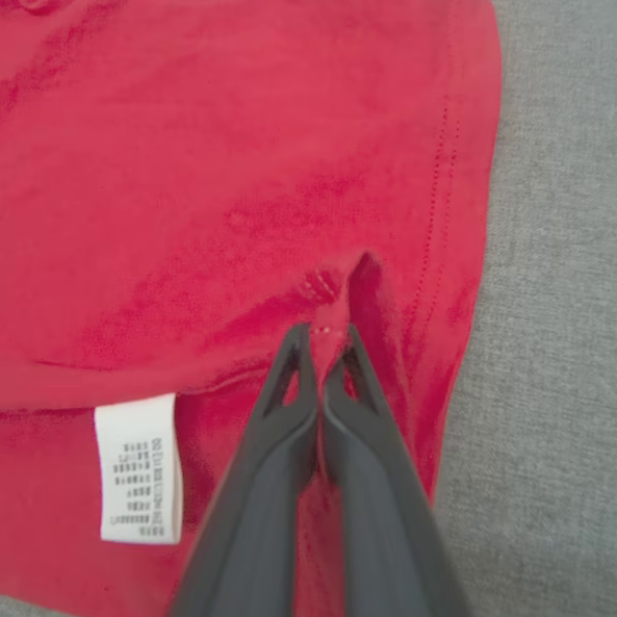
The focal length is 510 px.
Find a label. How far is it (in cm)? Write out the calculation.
Location: (138, 467)
Edges: (136, 402), (142, 543)
Span in the image = √((142 - 136)² + (543 - 402)²) = 141 px
Physical span ≈ 3.2 cm
Depth = focal length × physical span / span in the image = 510 × 3.2 / 141 = 11.6 cm
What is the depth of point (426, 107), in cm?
16.8
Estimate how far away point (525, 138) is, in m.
0.17
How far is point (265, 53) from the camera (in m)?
0.19
